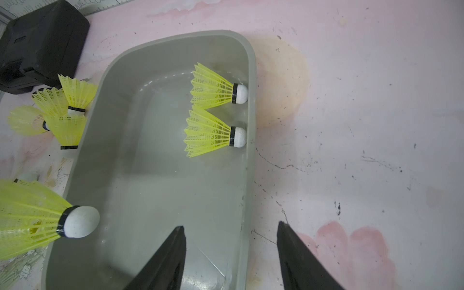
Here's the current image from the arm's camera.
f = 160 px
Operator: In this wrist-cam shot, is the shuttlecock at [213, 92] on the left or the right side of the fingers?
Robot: left
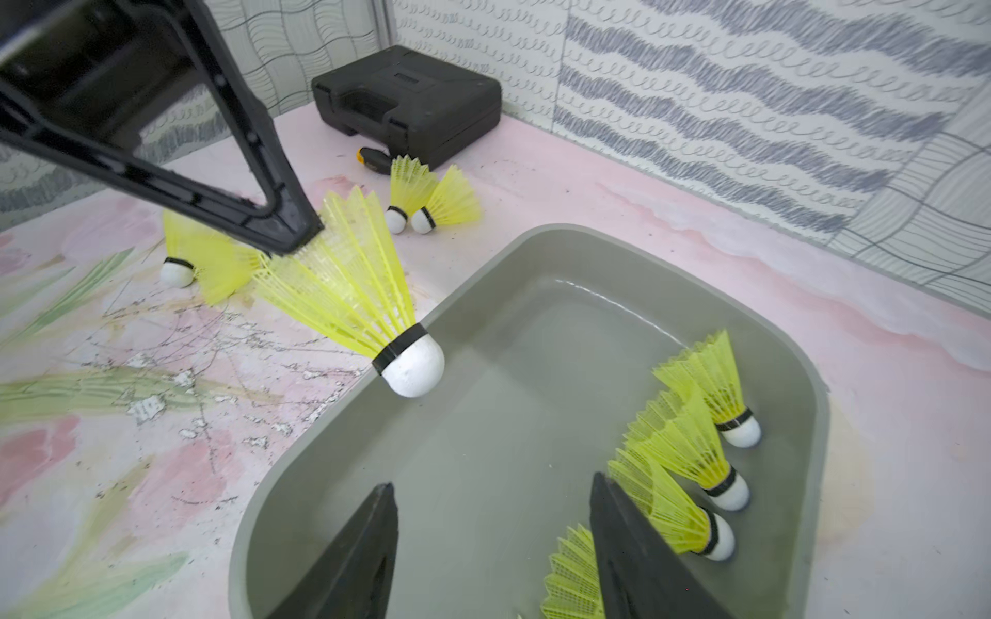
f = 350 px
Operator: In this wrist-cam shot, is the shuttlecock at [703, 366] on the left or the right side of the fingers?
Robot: right
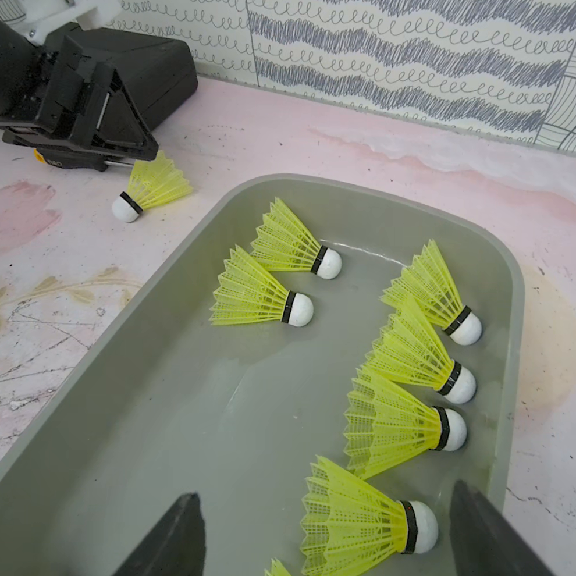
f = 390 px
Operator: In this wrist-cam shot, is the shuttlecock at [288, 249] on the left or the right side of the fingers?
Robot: left
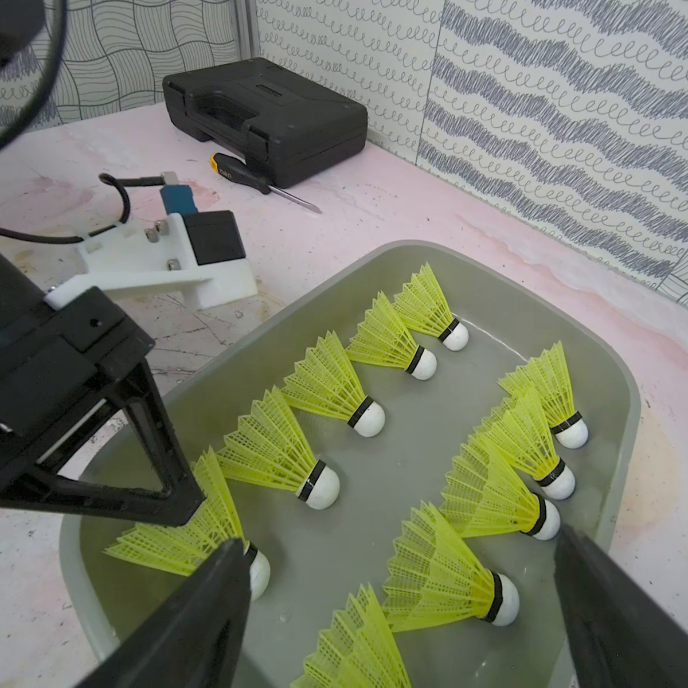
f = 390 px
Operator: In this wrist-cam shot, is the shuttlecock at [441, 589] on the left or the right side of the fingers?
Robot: right
